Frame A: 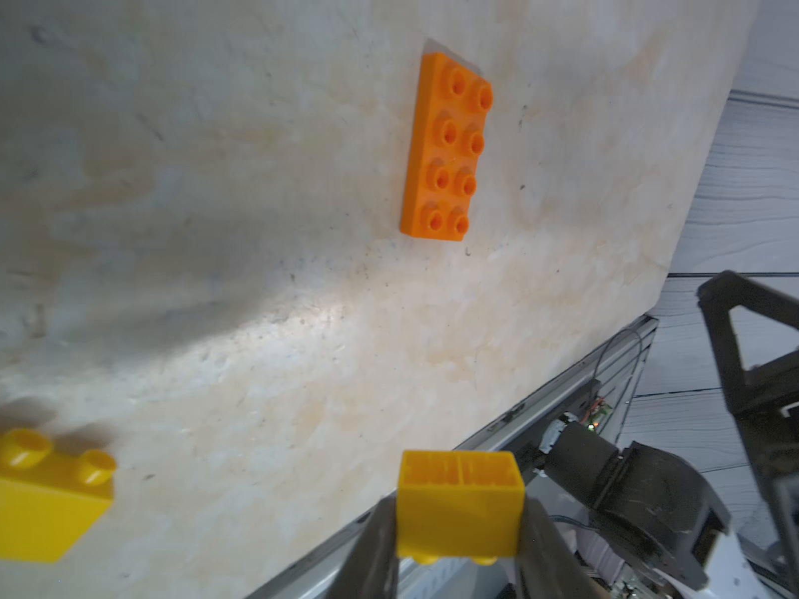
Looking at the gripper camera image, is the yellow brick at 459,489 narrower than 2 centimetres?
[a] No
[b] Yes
a
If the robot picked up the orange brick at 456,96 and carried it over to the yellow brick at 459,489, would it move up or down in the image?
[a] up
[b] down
b
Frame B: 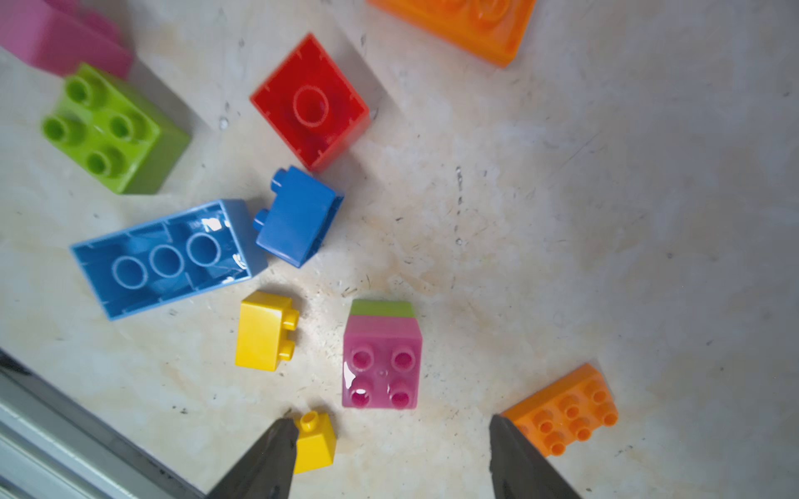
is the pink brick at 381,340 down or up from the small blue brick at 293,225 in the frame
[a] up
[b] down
b
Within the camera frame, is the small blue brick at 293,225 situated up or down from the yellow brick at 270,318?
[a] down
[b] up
b
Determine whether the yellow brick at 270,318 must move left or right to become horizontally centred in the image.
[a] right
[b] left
a
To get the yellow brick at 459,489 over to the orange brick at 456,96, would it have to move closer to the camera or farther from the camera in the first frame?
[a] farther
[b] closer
a
